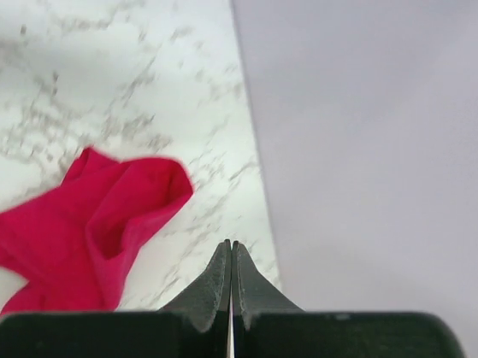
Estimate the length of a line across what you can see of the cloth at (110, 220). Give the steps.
Actual size ≈ 23.1 cm
Edges: (27, 279), (183, 169)
Apparent size = sqrt((183 - 27)^2 + (279 - 169)^2) = 191 px
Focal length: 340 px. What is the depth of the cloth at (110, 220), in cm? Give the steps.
Distance from the camera = focal length * actual size / apparent size = 340 * 23.1 / 191 = 41.1 cm
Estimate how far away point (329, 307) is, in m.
0.654
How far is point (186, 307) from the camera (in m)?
0.082
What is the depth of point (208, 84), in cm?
64.4
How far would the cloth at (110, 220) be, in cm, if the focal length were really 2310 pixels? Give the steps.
Distance from the camera = focal length * actual size / apparent size = 2310 * 23.1 / 191 = 279.4 cm
